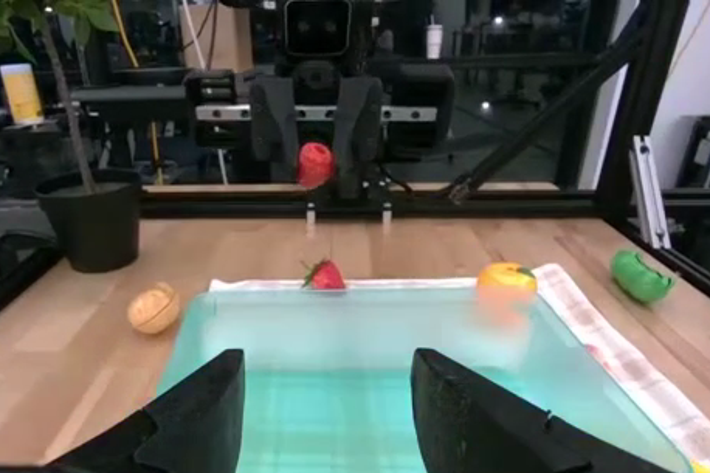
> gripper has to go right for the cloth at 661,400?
Yes
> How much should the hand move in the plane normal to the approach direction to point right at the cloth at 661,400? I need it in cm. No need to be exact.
25cm to the right, 14cm down
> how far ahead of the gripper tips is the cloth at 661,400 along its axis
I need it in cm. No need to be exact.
Approximately 20cm
